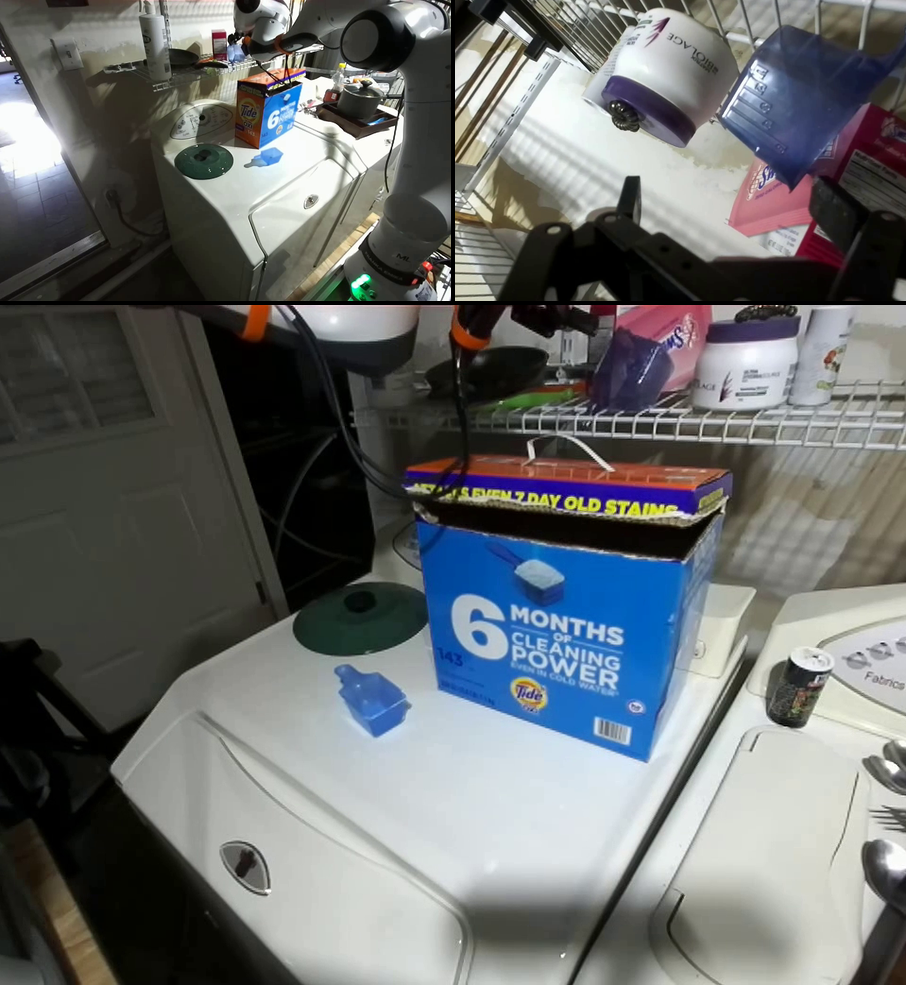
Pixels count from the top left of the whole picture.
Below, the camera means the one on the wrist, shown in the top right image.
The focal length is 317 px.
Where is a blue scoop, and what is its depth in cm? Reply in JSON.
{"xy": [804, 93], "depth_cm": 18.5}
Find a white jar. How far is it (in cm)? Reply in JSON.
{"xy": [674, 67], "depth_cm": 24.6}
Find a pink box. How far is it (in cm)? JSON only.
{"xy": [899, 132], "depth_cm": 21.8}
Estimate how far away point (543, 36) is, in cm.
51.7
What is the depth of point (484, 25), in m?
1.001
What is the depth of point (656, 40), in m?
0.249
